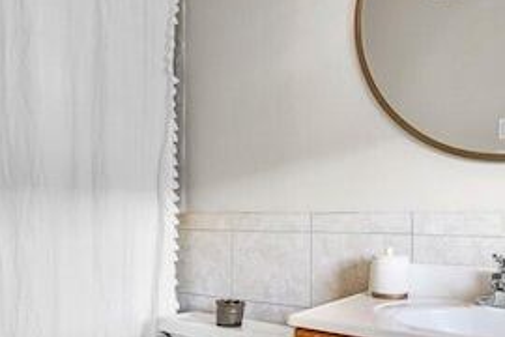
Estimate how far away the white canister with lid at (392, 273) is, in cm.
143.6
